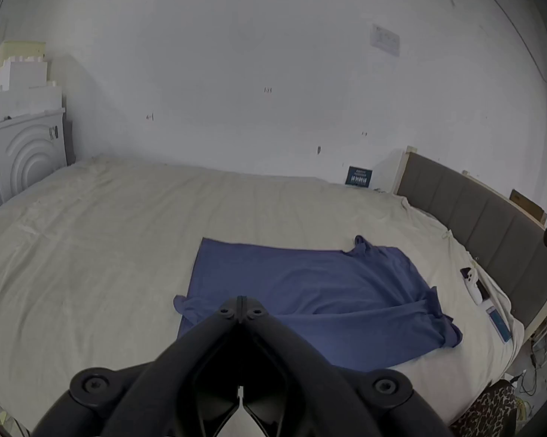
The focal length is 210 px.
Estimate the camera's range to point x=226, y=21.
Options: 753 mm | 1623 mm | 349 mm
753 mm
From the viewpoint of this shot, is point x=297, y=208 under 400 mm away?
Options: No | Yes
No
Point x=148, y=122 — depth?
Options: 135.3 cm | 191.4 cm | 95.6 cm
95.6 cm
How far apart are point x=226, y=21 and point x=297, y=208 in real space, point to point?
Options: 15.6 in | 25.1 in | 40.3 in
40.3 in
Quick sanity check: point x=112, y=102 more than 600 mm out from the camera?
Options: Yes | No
Yes
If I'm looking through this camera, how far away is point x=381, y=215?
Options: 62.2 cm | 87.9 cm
87.9 cm
